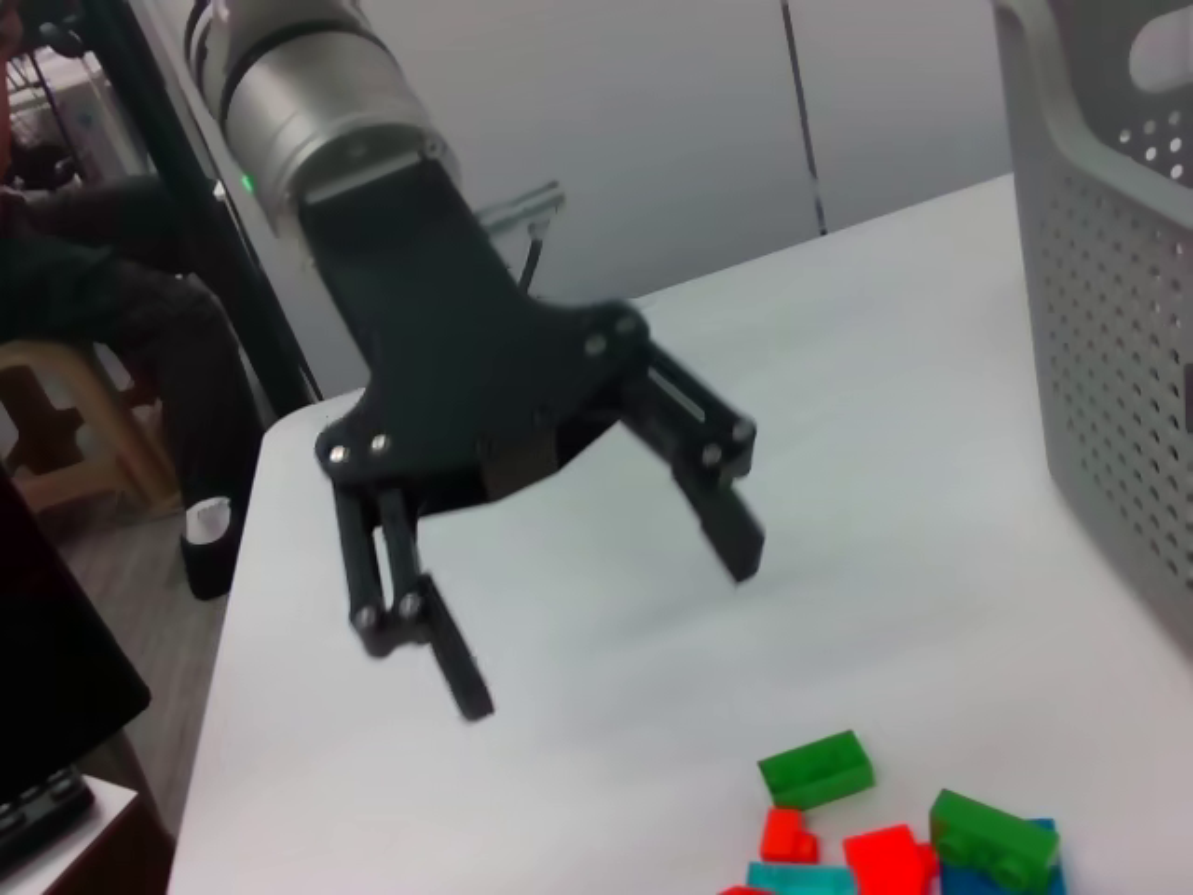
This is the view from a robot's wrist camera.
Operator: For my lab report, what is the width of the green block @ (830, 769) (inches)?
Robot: Around 0.7 inches
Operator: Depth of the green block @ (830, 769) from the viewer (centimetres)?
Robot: Around 34.0 centimetres
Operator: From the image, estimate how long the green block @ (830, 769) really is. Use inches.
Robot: Around 1.2 inches
